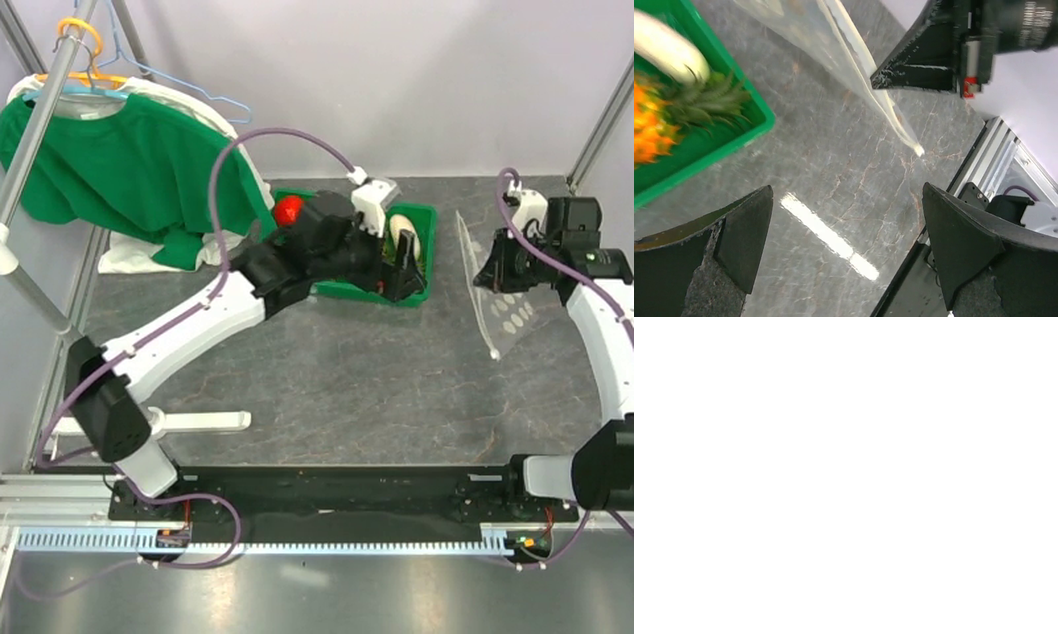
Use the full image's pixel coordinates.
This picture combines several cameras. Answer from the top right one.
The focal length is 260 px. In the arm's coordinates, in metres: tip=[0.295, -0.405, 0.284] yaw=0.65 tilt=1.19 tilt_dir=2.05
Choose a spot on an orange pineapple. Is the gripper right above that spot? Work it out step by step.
Orange pineapple: at (660, 119)
Where the gripper would land: (779, 217)
Error right in the picture ≈ -0.145 m
Error up in the picture ≈ 0.094 m
Picture right, in the arm's axes = (cos(yaw), sin(yaw)) = (cos(0.65), sin(0.65)) = (0.796, 0.605)
Picture up, in the arm's axes = (-sin(yaw), cos(yaw)) = (-0.605, 0.796)
Move = error right × picture right + error up × picture up = -0.145 × (0.796, 0.605) + 0.094 × (-0.605, 0.796) = (-0.172, -0.013) m
New position = tip + move = (0.295, -0.405) + (-0.172, -0.013) = (0.123, -0.418) m
Distance to move = √((-0.172)² + (-0.013)²) = 0.172 m
Lined up (within 0.02 m)? 0.172 ≥ 0.02, so no
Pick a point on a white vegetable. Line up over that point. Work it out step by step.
White vegetable: at (670, 46)
Where the gripper would land: (779, 217)
Error right in the picture ≈ -0.156 m
Error up in the picture ≈ 0.199 m
Picture right, in the arm's axes = (cos(yaw), sin(yaw)) = (cos(0.65), sin(0.65)) = (0.796, 0.605)
Picture up, in the arm's axes = (-sin(yaw), cos(yaw)) = (-0.605, 0.796)
Move = error right × picture right + error up × picture up = -0.156 × (0.796, 0.605) + 0.199 × (-0.605, 0.796) = (-0.245, 0.064) m
New position = tip + move = (0.295, -0.405) + (-0.245, 0.064) = (0.050, -0.341) m
Distance to move = √((-0.245)² + 0.064²) = 0.253 m
Lined up before the move (within 0.02 m)? 0.253 ≥ 0.02, so no
